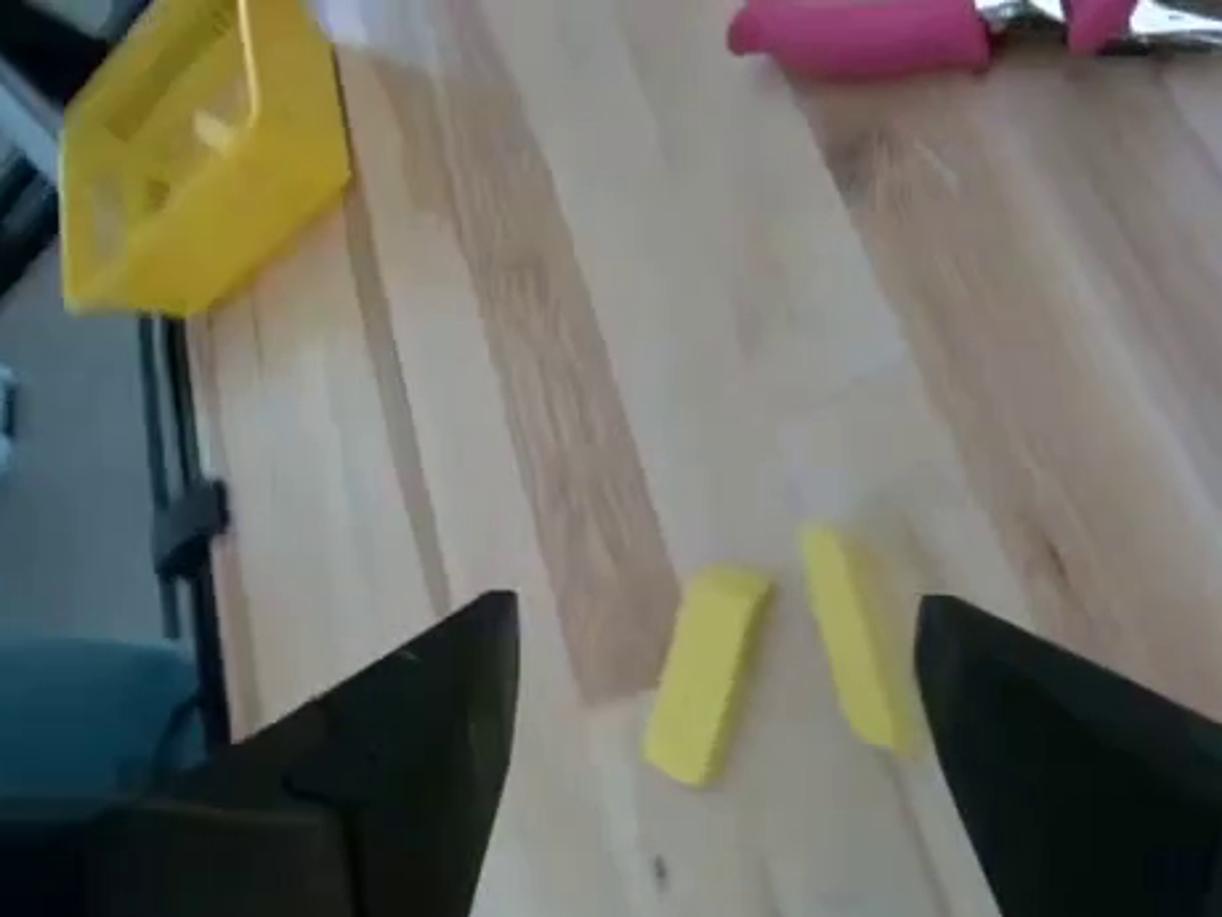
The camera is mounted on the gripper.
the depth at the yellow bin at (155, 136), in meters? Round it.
0.42 m
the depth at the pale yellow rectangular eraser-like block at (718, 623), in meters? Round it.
0.23 m
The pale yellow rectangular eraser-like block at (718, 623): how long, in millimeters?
59 mm
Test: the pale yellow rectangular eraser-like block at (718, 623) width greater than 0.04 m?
no
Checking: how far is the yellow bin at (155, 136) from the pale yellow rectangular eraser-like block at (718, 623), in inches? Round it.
15 in
